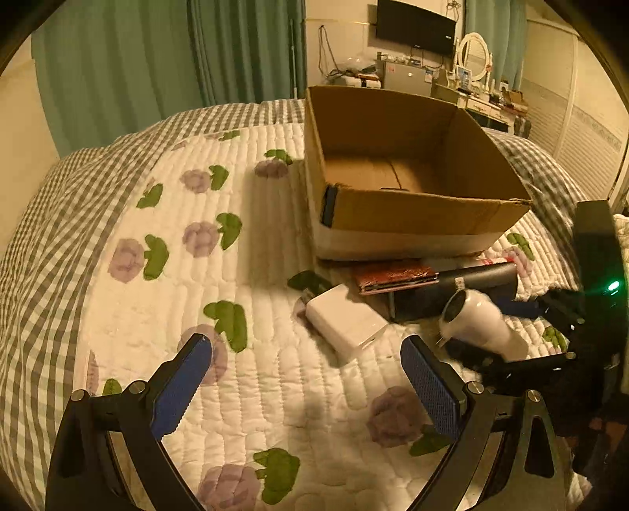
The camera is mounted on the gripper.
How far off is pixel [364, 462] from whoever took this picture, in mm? Its depth is about 116 mm.
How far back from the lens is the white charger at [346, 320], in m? Looks like 0.171 m.
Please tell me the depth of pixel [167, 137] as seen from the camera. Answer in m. Around 0.355 m.
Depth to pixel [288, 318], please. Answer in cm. Approximately 18.7 cm.
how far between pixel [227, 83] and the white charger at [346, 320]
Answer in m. That's roughly 2.282 m.
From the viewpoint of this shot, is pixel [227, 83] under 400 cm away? Yes.
